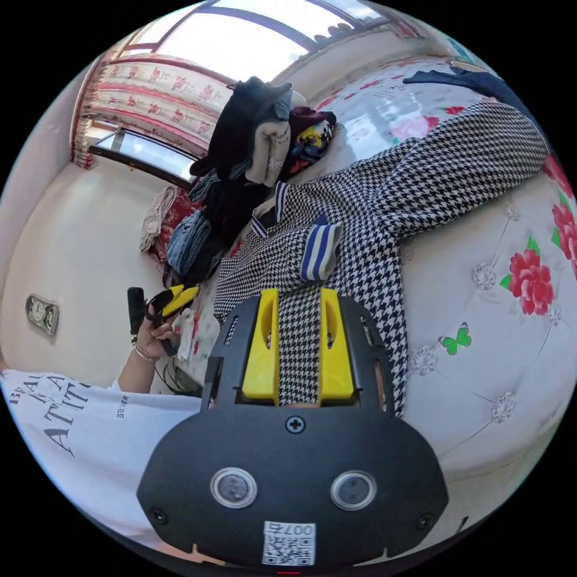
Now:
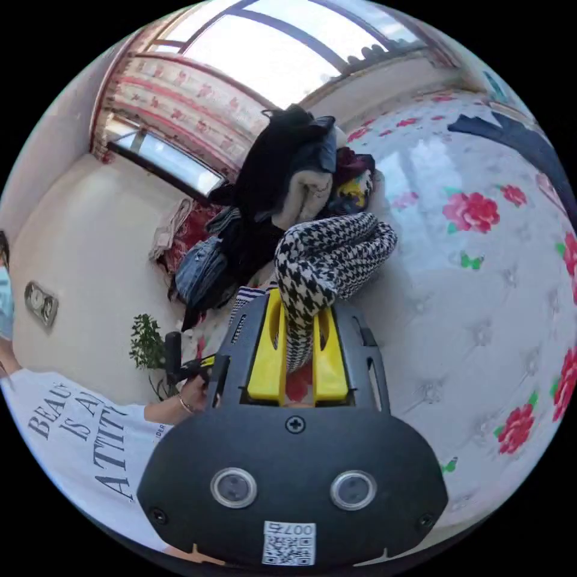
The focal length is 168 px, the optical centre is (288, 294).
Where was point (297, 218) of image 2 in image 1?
[267, 169]
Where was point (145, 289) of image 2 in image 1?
[140, 279]
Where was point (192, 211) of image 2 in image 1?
[177, 197]
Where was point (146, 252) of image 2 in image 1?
[137, 245]
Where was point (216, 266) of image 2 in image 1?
[202, 231]
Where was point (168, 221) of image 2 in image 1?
[155, 209]
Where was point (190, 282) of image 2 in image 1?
[179, 252]
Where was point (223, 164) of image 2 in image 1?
[201, 149]
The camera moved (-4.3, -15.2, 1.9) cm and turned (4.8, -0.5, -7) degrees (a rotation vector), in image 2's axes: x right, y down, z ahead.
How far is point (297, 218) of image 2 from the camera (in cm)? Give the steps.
In image 1: (267, 169)
Lens distortion: too large to triangulate
Depth by eye ~ 48.8 cm
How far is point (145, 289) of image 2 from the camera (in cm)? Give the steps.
In image 1: (140, 279)
Lens distortion: too large to triangulate
Depth by eye ~ 119.4 cm
